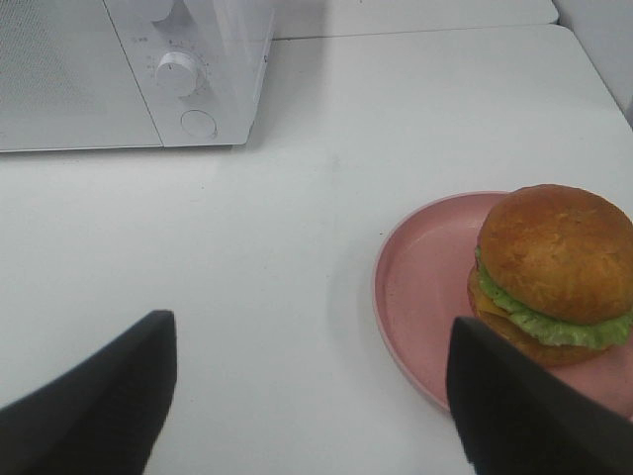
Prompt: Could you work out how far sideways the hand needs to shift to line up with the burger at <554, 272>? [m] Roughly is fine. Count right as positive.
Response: 0.15

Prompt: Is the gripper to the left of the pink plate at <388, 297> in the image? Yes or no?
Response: yes

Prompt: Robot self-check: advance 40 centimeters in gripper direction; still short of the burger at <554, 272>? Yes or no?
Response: no

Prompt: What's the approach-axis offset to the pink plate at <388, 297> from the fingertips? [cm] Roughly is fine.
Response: 24

